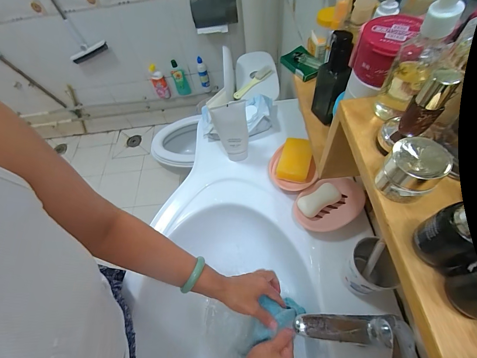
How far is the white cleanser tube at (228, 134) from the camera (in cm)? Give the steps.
Opposite edges: (229, 102), (236, 161)
True size ~ 14.5 cm
Size in pixels = sqrt((236 - 229)**2 + (161 - 102)**2) = 59 px
Focal length ~ 240 px
Distance = focal length * true size / size in pixels = 240 * 14.5 / 59 = 59.0 cm
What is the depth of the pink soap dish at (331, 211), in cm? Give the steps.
Opposite edges: (293, 204), (364, 204)
True size ~ 15.2 cm
Size in pixels = 364 - 293 = 71 px
Distance = focal length * true size / size in pixels = 240 * 15.2 / 71 = 51.4 cm
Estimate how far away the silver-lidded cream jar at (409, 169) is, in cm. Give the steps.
Opposite edges: (385, 196), (438, 143)
True size ~ 6.1 cm
Size in pixels = sqrt((438 - 385)**2 + (196 - 143)**2) = 75 px
Distance = focal length * true size / size in pixels = 240 * 6.1 / 75 = 19.5 cm
